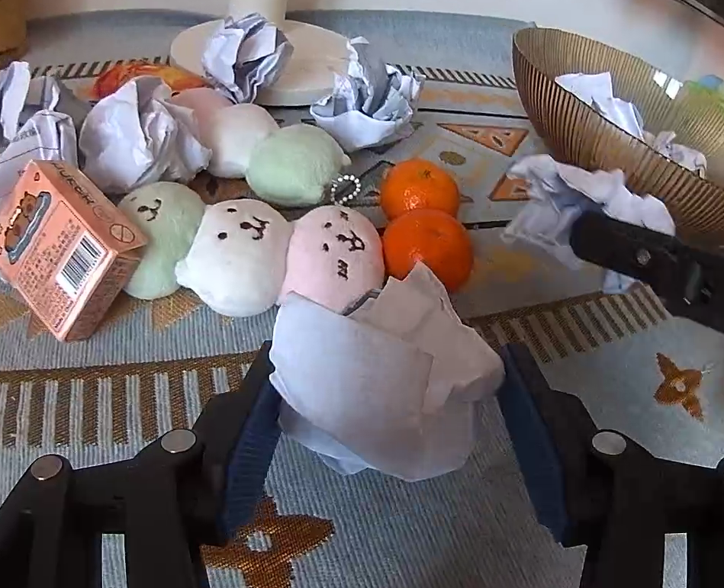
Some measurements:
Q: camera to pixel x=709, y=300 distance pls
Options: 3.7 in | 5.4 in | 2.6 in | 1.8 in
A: 3.7 in
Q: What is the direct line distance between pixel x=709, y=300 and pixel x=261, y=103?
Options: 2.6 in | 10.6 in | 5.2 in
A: 10.6 in
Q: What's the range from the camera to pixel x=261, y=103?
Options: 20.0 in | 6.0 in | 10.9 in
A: 10.9 in
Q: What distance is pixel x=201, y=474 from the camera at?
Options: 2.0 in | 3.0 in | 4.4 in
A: 3.0 in
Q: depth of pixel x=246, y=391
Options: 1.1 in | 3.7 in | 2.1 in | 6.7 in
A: 3.7 in
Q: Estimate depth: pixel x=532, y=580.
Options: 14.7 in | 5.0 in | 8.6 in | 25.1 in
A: 5.0 in
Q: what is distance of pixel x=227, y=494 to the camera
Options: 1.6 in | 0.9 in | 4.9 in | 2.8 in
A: 2.8 in
